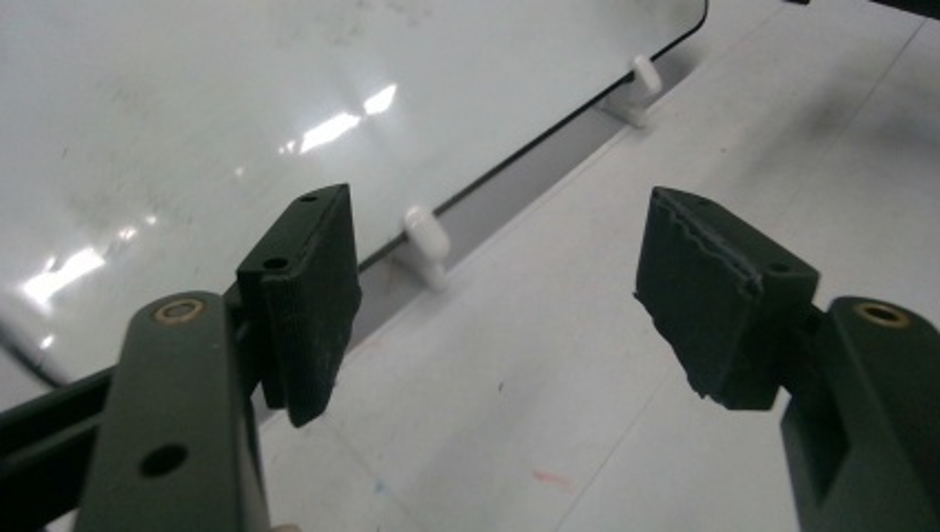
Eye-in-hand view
Estimate the little white clip seen at x=426, y=233's real width, not how big it looks in the image. (Unit: cm) 1.4
What depth does the camera see the little white clip seen at x=426, y=233 at, in cm? 18.5
